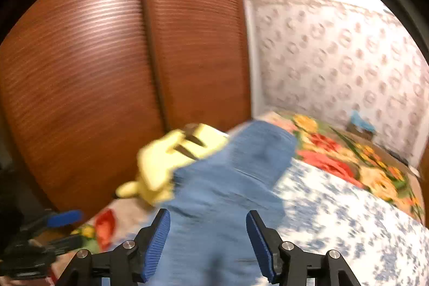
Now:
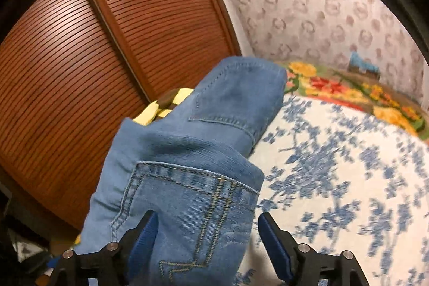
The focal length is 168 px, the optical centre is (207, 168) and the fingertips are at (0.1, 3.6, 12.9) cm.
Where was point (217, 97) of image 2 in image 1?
[248, 154]
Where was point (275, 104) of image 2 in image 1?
[286, 166]
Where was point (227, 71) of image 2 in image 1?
[256, 132]
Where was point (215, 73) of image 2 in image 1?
[247, 132]
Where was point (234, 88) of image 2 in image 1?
[262, 151]
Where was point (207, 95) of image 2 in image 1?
[241, 149]
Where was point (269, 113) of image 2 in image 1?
[280, 172]
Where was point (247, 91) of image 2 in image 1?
[271, 156]
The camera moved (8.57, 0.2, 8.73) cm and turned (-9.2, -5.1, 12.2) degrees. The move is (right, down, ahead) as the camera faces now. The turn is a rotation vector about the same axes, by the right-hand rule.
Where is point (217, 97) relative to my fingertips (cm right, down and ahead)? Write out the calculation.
Match in image 1: (248, 154)
Lens distortion: small
With the camera's turn undone = (248, 154) rotated by (9.2, 5.1, -12.2) degrees = (259, 115)
Disparity in x = 259 - 217 = 42 px
Pixels from centre = 259 - 207 = 52 px
Depth = (focal length · move right - pixels from centre · move ahead) / disparity = (168 · 8.57 - 52 · 8.73) / 42 = (1439.76 - 453.96) / 42 = 985.8 / 42 = 23.5 cm
Right of the camera ≈ 1.4 cm
Down from the camera ≈ -10.6 cm
Offset = (right, down, depth) - fingertips = (1.4, -10.6, 23.5) - (0.1, 3.6, 12.9) = (1.3, -14.2, 10.6) cm
Is that point where the fingertips would close? no
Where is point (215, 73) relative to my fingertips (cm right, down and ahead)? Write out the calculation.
Match in image 1: (247, 132)
Lens distortion: large, but it mostly cancels out here
With the camera's turn undone = (247, 132) rotated by (9.2, 5.1, -12.2) degrees = (253, 91)
Disparity in x = 253 - 215 = 38 px
Pixels from centre = 253 - 207 = 46 px
Depth = (focal length · move right - pixels from centre · move ahead) / disparity = (168 · 8.57 - 46 · 8.73) / 38 = (1439.76 - 401.58) / 38 = 1038.18 / 38 = 27.3 cm
Right of the camera ≈ 1.5 cm
Down from the camera ≈ -17.4 cm
Offset = (right, down, depth) - fingertips = (1.5, -17.4, 27.3) - (0.1, 3.6, 12.9) = (1.4, -21.0, 14.4) cm
Is that point where the fingertips would close? no
